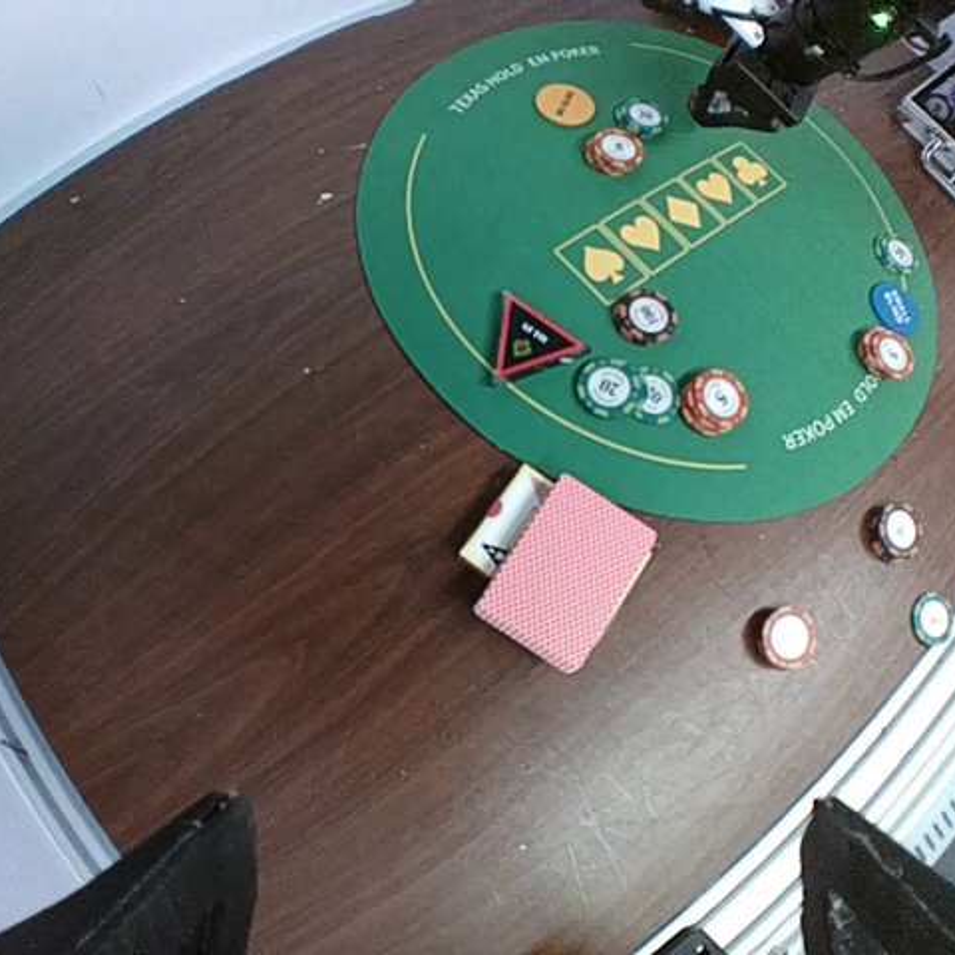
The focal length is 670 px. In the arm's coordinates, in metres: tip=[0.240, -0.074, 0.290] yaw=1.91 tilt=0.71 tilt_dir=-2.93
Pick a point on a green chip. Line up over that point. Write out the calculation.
Green chip: pixel (607, 382)
Where the gripper would land: (468, 727)
Gap right in the picture ~ 0.085 m
Gap up in the picture ~ 0.210 m
Picture right, in the arm's axes = (cos(yaw), sin(yaw)) = (cos(1.91), sin(1.91)) = (-0.333, 0.943)
Picture up, in the arm's axes = (-sin(yaw), cos(yaw)) = (-0.943, -0.333)
Move = gap right * picture right + gap up * picture up = 0.085 * (-0.333, 0.943) + 0.210 * (-0.943, -0.333) = (-0.226, 0.010) m
New position = tip + move = (0.240, -0.074) + (-0.226, 0.010) = (0.014, -0.064) m
Length of the move = sqrt((-0.226)**2 + 0.010**2) = 0.226 m
Lined up to begin with (within 0.02 m)? 0.226 >= 0.02, so no
